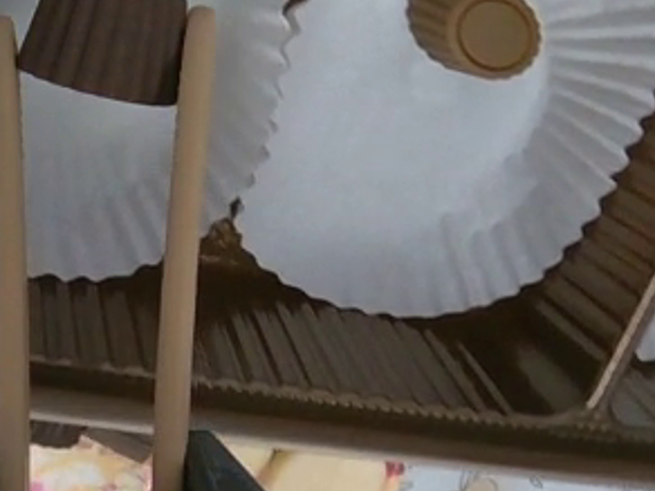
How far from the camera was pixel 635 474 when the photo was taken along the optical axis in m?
0.203

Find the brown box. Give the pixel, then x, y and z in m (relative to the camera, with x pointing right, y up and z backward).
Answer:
(485, 371), at (0.032, -0.026, -0.213)

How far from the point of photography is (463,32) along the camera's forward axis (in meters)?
0.198

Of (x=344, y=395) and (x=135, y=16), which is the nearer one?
(x=135, y=16)

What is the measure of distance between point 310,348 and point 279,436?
27 millimetres

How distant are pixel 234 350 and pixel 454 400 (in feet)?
0.146

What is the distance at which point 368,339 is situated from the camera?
209 mm

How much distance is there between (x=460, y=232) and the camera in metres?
0.227

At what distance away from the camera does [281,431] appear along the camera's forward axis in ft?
0.579

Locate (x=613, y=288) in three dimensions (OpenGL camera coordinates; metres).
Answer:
(0.053, -0.009, -0.203)

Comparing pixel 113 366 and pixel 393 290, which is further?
pixel 393 290

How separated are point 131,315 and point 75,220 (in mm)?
24

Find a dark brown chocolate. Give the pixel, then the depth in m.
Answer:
[99, 23], 0.141 m

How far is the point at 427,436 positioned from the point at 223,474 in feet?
0.263

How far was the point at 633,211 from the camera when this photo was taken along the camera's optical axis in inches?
7.95

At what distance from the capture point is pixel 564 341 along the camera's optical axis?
0.695 ft

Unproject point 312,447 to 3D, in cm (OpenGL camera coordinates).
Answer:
(-0.3, -3.7, -17.9)

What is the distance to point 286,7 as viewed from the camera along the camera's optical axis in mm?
181
